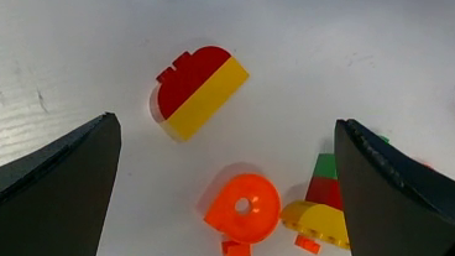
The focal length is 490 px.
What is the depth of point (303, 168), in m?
0.376
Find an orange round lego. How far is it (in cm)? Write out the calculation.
Position in the image: (244, 213)
Edge pixels: (229, 236), (267, 180)
Apparent size = √((267 − 229)² + (236 − 180)²) = 68 px
Physical size ≈ 4.7 cm
Depth = focal length × physical size / apparent size = 490 × 4.7 / 68 = 33.9 cm
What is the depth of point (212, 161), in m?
0.350
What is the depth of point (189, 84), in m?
0.321
